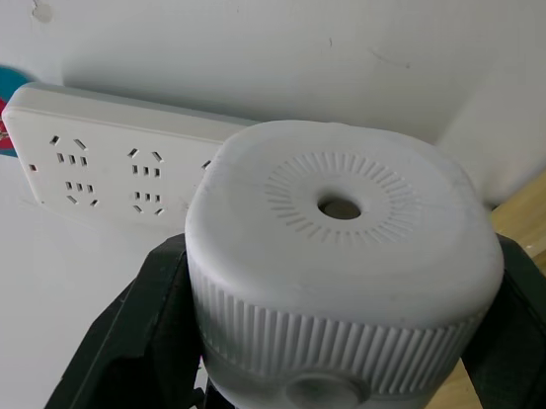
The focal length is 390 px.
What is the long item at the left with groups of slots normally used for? Plugging in electrical devices
How far is the spot at (296, 102) from me, looking through this camera? From the viewpoint of this photo, the spot at (296, 102) is 22.7 cm away.
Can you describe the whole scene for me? A dark gripper holds a rounded white plastic device with a ribbed side and a hole in its top, close to the camera. Behind it, a white power strip lies on a white surface, with a bit of teal and red at its far left end. Something light brown, possibly wooden, shows at the right edge.
Say how far the spot at (200, 290) is from the spot at (191, 143). Straight-line distance, the spot at (200, 290) to the spot at (191, 143): 14.5 cm.
Give the depth of the mosquito repellent heater seen at (340, 285) relative to the camera. By my estimate, the mosquito repellent heater seen at (340, 285) is 5.9 cm from the camera.
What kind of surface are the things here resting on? They appear to be on a smooth, plain white surface.
Estimate how far the mosquito repellent heater seen at (340, 285) lies from the spot at (94, 204) in the physical scene. The distance of the spot at (94, 204) from the mosquito repellent heater seen at (340, 285) is about 21.8 cm.
